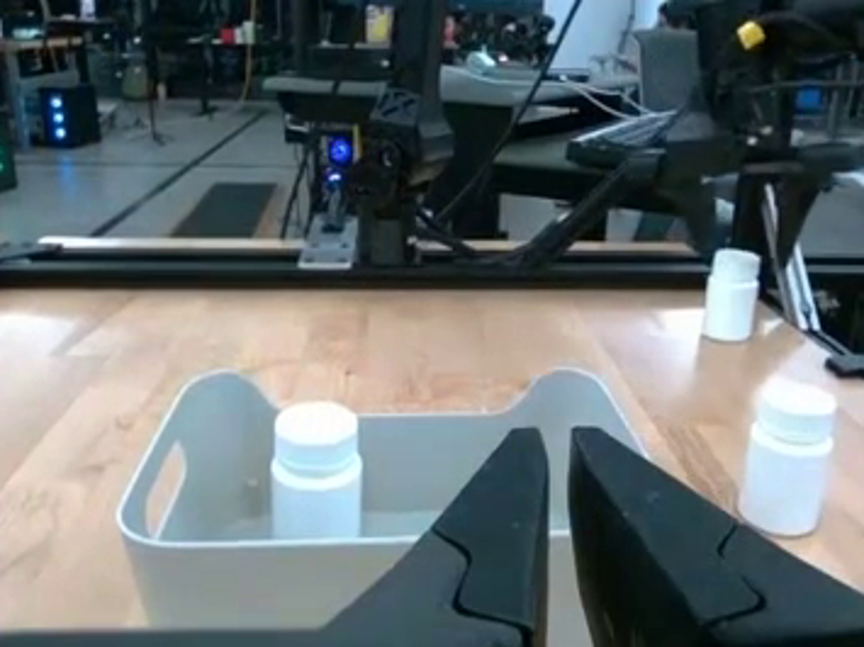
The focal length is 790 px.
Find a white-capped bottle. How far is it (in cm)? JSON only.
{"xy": [782, 465], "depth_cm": 39.2}
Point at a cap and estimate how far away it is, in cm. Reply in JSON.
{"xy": [794, 412], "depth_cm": 38.6}
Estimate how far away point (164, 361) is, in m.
0.575
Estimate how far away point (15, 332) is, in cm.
61.2
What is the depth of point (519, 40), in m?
1.668
